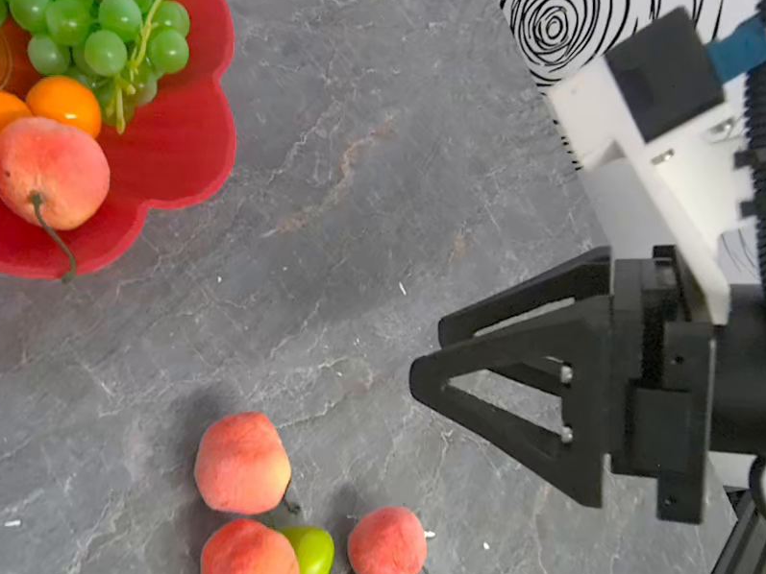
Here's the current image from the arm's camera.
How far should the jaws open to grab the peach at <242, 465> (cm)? 4.0
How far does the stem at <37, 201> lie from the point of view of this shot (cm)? 24.9
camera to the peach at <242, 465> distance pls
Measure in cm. 27.8
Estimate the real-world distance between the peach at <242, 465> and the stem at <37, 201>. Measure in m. 0.130
